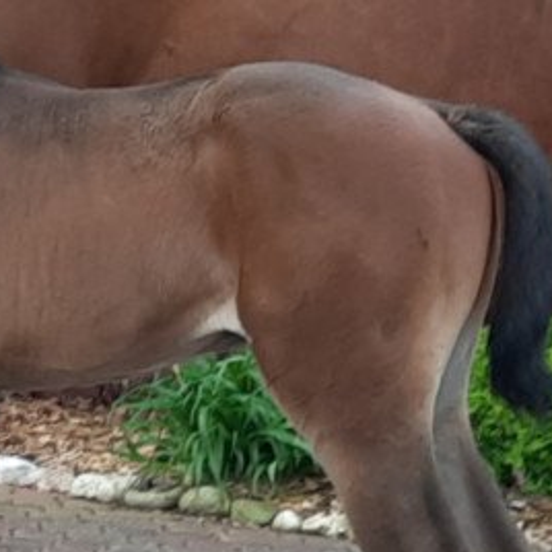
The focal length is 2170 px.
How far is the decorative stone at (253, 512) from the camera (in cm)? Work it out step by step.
Endpoints: (230, 507), (276, 513)
Physical size ≈ 18.8 cm
Size in pixels = √((276 - 230)² + (513 - 507)²) = 46 px
Depth = focal length × physical size / size in pixels = 2170 × 18.8 / 46 = 886.9 cm
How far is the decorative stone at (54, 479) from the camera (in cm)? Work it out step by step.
Endpoints: (36, 481), (73, 481)
Physical size ≈ 15.4 cm
Size in pixels = 73 - 36 = 37 px
Depth = focal length × physical size / size in pixels = 2170 × 15.4 / 37 = 903.2 cm
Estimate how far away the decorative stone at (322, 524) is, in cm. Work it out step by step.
Endpoints: (300, 527), (350, 532)
Physical size ≈ 20.0 cm
Size in pixels = √((350 - 300)² + (532 - 527)²) = 50 px
Depth = focal length × physical size / size in pixels = 2170 × 20.0 / 50 = 868.0 cm
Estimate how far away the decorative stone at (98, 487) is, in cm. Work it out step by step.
Endpoints: (69, 487), (131, 488)
Physical size ≈ 25.8 cm
Size in pixels = √((131 - 69)² + (488 - 487)²) = 62 px
Depth = focal length × physical size / size in pixels = 2170 × 25.8 / 62 = 903.0 cm
